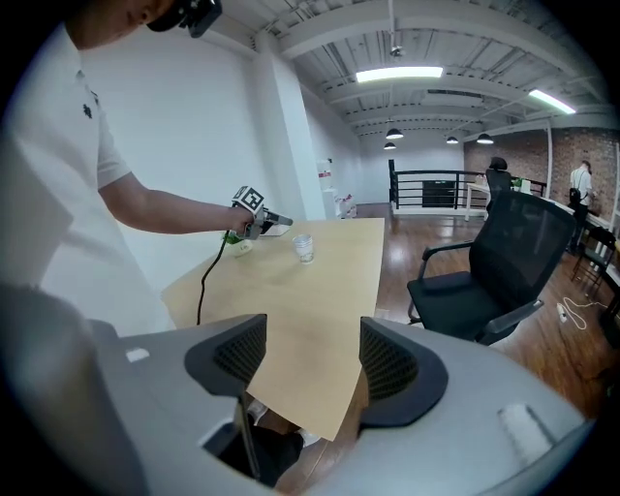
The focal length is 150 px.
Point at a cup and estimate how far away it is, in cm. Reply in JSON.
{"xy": [305, 249], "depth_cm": 53.5}
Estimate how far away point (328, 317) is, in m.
0.34
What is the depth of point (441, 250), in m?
0.64
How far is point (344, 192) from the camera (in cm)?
333.0
